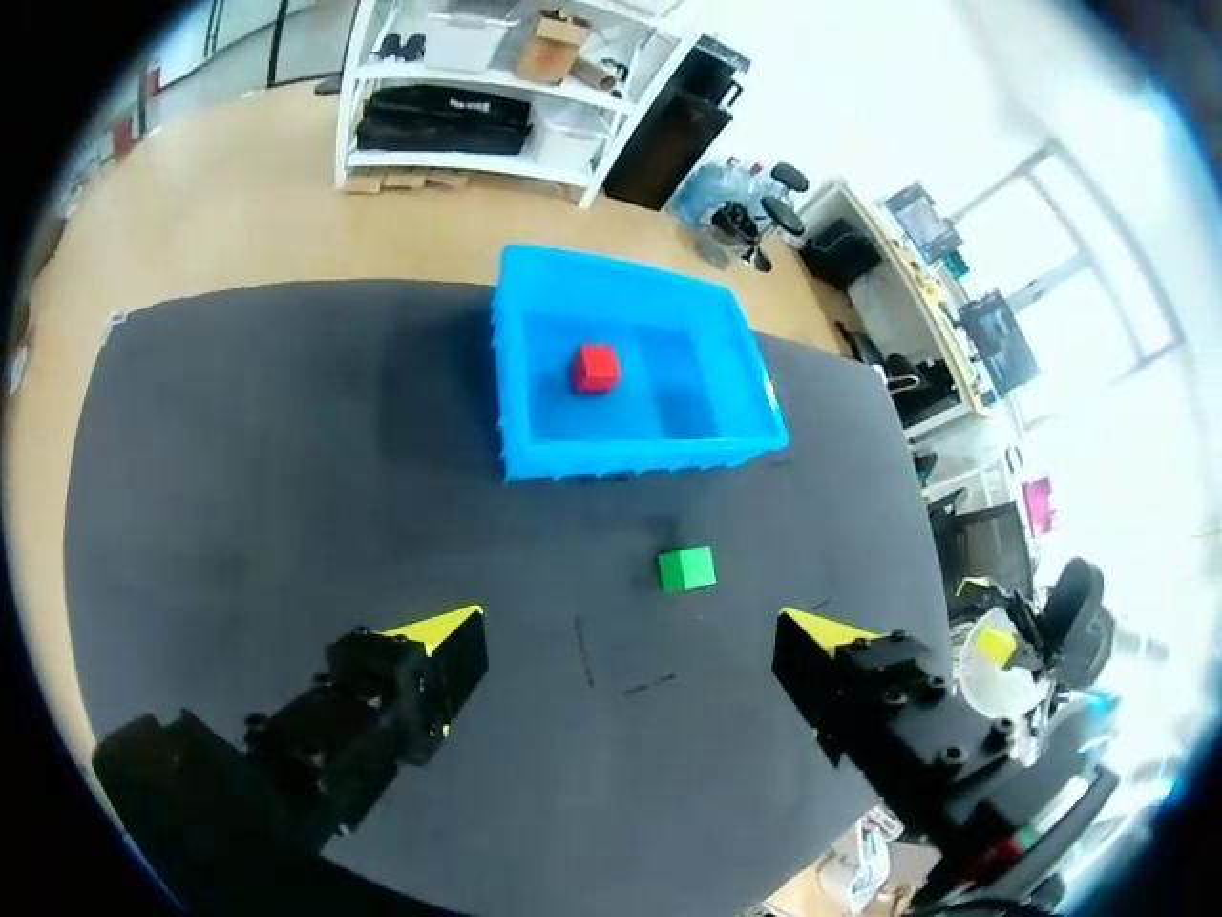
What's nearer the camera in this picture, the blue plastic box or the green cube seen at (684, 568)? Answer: The green cube.
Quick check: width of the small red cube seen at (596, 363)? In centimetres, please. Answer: 3.7 centimeters.
